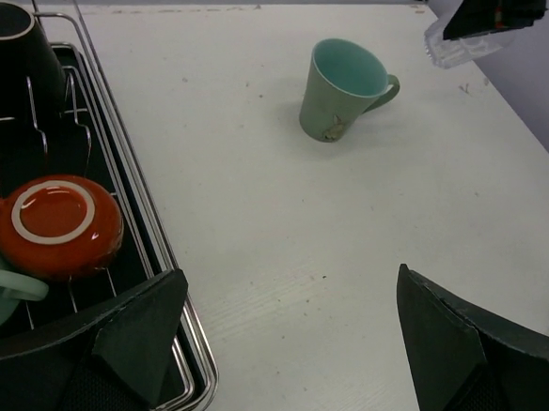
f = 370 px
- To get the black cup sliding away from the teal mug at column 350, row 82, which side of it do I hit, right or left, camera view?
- right
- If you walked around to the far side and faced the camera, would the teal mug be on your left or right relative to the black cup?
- left
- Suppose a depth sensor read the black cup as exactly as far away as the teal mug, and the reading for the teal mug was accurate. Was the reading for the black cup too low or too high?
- too high
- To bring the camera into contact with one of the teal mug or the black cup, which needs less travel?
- the black cup
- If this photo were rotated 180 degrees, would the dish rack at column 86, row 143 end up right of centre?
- yes
